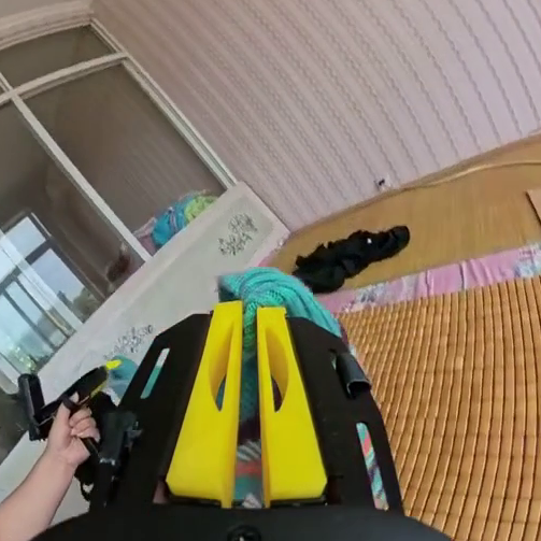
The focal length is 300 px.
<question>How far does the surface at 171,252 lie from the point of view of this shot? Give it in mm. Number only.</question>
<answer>1596</answer>
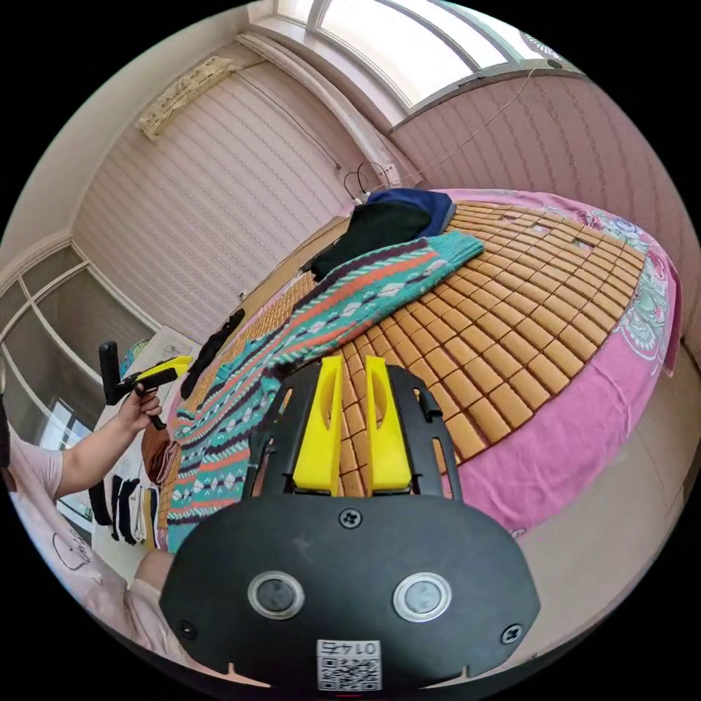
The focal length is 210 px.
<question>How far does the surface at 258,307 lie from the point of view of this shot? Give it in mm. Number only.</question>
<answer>1031</answer>
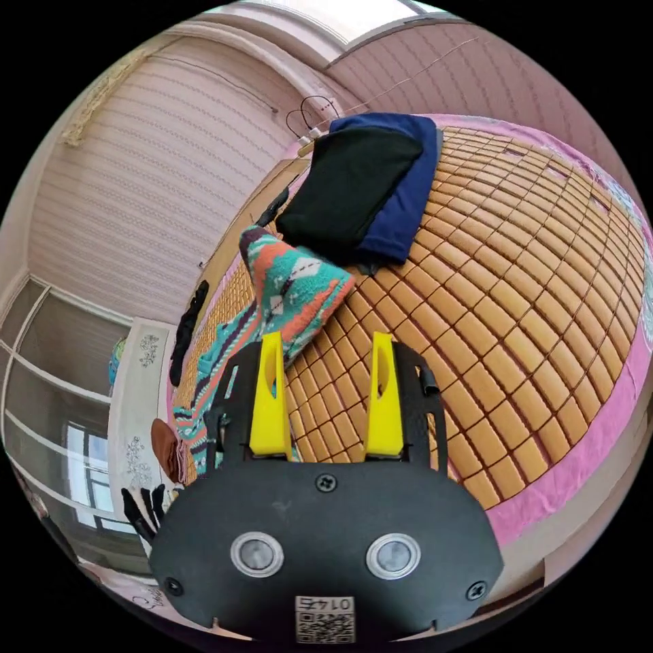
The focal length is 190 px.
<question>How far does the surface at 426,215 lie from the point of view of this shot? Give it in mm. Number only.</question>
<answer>205</answer>
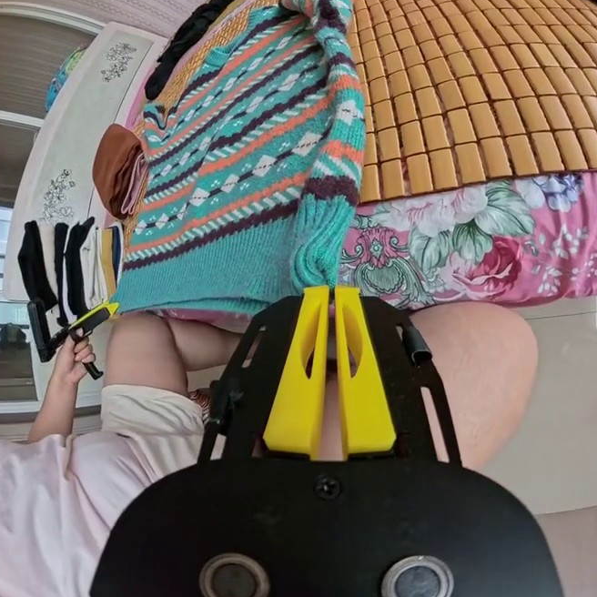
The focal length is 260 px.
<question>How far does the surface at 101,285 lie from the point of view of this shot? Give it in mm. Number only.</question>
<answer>679</answer>
